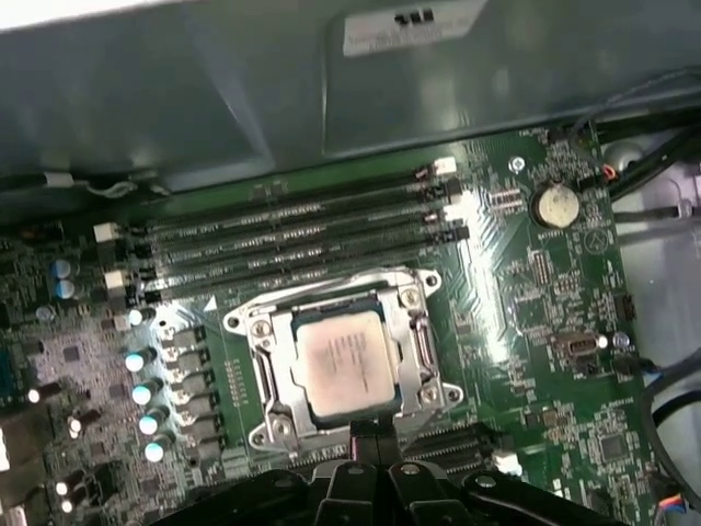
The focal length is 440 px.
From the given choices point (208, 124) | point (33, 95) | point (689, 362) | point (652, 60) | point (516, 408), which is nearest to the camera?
point (33, 95)

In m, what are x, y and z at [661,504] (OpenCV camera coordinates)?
(0.146, 0.110, 0.200)

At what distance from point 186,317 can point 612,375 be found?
20.8cm

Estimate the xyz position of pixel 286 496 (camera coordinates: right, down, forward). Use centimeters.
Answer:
(-1.4, 5.2, 9.8)

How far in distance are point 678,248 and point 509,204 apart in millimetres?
103

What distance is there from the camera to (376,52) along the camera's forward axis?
0.104m

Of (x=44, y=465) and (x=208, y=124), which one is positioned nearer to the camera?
(x=208, y=124)

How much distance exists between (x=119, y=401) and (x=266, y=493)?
0.132 metres

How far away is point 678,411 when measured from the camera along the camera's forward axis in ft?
0.750

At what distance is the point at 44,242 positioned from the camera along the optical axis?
0.639 ft

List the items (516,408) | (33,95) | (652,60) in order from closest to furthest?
(33,95) < (652,60) < (516,408)

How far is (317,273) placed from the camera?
0.202 m

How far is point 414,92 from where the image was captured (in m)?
0.138

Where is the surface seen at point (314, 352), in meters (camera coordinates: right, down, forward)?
(-0.015, 0.038, 0.196)

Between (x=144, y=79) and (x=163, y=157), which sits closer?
(x=144, y=79)

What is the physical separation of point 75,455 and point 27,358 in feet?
0.160

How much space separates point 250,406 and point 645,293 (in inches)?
8.30

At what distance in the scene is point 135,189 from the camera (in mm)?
186

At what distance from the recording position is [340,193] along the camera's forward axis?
20.1cm

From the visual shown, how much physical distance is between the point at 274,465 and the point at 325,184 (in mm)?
133

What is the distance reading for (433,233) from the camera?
20.2 cm

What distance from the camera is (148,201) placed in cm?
19.7

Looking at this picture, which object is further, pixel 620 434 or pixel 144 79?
pixel 620 434
